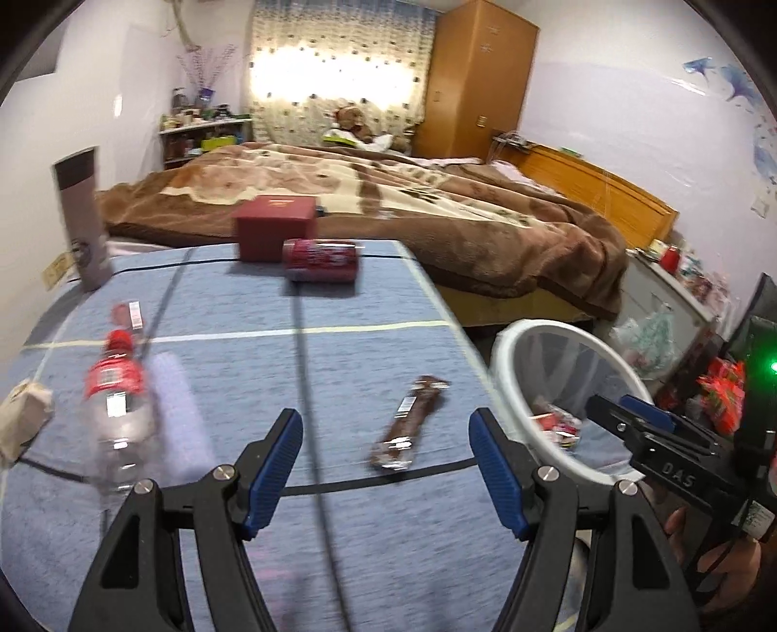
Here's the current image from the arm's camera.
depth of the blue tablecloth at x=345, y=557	14 cm
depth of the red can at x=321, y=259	31 cm
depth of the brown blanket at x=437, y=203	87 cm
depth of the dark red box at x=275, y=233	33 cm
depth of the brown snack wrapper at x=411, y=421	21 cm
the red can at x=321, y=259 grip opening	5 cm
